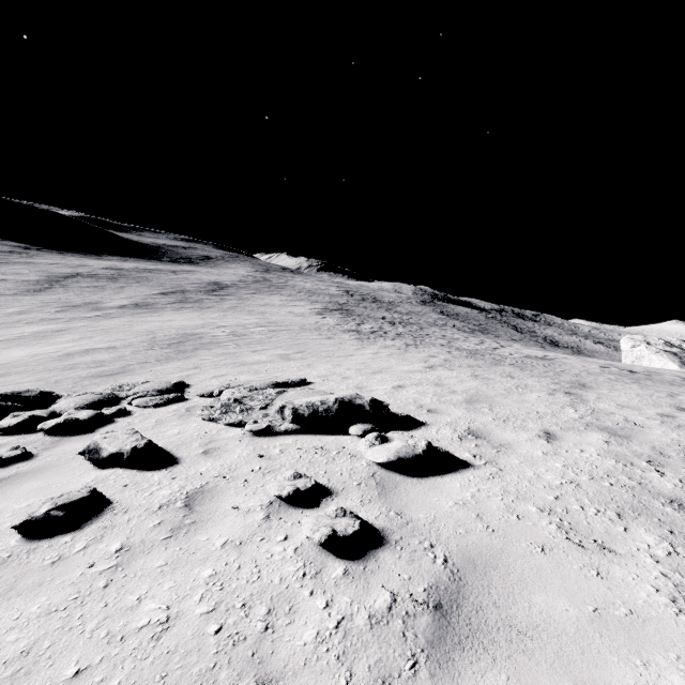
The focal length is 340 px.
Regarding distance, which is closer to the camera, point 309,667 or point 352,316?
point 309,667

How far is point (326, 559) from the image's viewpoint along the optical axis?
289 cm

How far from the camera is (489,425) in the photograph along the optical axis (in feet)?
19.4

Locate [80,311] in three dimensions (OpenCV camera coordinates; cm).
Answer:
(-2200, -256, 2880)

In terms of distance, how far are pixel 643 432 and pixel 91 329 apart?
1107 inches

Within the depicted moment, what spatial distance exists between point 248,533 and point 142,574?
88 centimetres

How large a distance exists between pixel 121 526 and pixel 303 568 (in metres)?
2.08

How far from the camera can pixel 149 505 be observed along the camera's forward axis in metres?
3.85

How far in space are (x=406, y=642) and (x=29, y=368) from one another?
17.1 meters

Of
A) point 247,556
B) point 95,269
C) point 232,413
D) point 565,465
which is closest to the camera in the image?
point 247,556

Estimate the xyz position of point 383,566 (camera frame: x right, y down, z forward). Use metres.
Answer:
(0.33, 1.82, 2.78)

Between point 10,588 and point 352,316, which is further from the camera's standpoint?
point 352,316

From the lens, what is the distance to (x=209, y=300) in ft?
135

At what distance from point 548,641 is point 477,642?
43cm

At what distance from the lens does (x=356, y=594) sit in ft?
8.27

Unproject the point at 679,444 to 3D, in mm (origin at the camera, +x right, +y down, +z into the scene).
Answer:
(4772, 1449, 4855)

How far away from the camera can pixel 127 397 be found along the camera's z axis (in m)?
8.87

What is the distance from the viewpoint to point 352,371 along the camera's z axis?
11.6 metres

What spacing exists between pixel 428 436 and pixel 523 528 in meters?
2.39

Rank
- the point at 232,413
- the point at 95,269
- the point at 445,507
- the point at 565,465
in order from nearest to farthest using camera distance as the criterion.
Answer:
the point at 445,507 < the point at 565,465 < the point at 232,413 < the point at 95,269

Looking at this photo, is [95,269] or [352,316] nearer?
[352,316]

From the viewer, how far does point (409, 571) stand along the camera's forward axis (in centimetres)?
272

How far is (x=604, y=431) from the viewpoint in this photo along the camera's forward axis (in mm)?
5574
